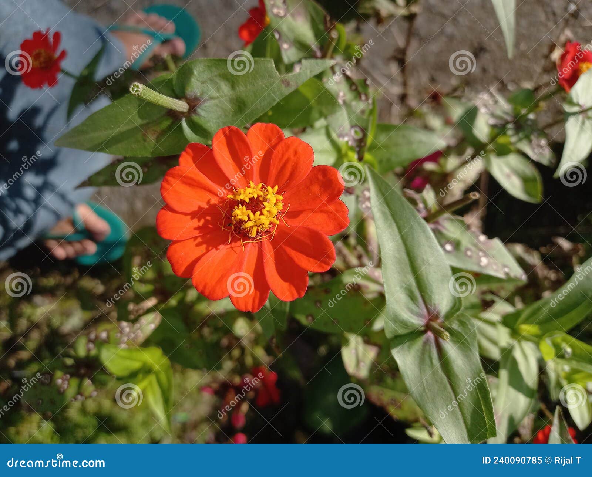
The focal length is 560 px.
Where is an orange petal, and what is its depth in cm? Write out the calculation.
Position in the image: (249, 281)
Opposite edges: (246, 311), (253, 243)
Apparent span = √((253 - 246)² + (311 - 243)²) = 68 px
Actual span ≈ 2.1 cm
Depth = focal length · actual span / apparent span = 560 · 2.1 / 68 = 17.3 cm
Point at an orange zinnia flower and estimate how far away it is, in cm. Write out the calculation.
Position in the image: (250, 215)
Opposite edges: (156, 227), (343, 203)
Apparent span = √((343 - 156)² + (227 - 203)²) = 189 px
Actual span ≈ 5.8 cm
Depth = focal length · actual span / apparent span = 560 · 5.8 / 189 = 17.2 cm
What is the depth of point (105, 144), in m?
0.17
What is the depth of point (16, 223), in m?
0.26
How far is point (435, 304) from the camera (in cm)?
18.2
